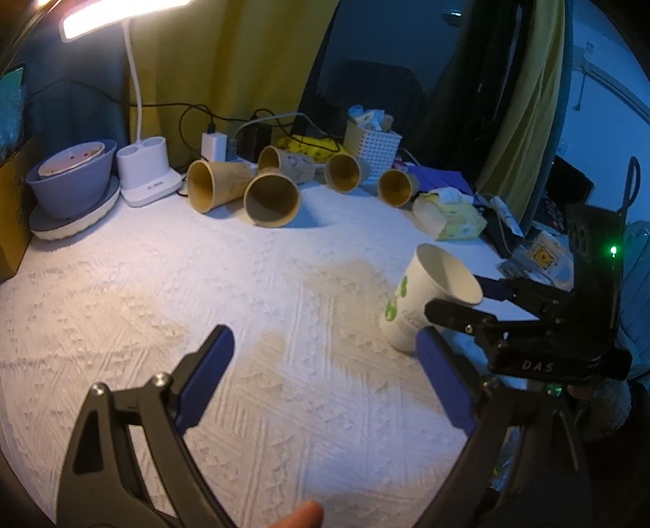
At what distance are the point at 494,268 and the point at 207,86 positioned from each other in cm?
59.9

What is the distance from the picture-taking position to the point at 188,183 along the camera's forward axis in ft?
1.02

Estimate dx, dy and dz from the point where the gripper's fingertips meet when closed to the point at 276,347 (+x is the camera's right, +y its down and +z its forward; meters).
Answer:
(-0.039, 0.036, 0.066)

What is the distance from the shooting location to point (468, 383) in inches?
2.72

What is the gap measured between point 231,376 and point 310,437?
2.92 inches

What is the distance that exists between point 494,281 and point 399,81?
0.82 meters

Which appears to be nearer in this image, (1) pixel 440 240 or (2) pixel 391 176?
(1) pixel 440 240

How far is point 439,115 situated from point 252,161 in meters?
0.99

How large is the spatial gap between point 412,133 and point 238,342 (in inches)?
41.05

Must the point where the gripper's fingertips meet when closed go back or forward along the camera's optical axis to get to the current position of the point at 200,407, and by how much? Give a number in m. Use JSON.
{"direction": "back", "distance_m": 0.057}

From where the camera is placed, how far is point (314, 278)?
0.27m

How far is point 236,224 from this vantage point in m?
0.31

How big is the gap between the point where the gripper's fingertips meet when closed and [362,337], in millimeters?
106

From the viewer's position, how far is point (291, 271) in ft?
0.88

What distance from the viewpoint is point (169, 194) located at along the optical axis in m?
0.33

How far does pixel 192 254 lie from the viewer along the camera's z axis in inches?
9.81

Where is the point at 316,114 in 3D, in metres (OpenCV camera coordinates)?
(-0.018, -0.383, 0.563)

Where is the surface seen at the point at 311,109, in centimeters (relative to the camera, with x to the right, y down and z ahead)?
(-2.7, -34.4, 48.4)

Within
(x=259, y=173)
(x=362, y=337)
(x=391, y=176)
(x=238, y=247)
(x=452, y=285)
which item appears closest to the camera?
(x=452, y=285)

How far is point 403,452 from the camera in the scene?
0.470 feet

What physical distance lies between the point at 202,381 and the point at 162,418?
27 mm

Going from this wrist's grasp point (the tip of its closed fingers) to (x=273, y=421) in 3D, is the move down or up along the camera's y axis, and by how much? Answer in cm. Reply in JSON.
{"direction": "down", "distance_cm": 7.9}

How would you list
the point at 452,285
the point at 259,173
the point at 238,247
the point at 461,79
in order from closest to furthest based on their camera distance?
the point at 452,285 < the point at 238,247 < the point at 259,173 < the point at 461,79

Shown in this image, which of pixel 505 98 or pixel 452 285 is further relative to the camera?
pixel 505 98

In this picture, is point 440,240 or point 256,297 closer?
point 256,297

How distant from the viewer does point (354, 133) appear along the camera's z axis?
0.48m

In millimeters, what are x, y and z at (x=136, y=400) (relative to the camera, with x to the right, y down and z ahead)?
(-65, 48, 57)
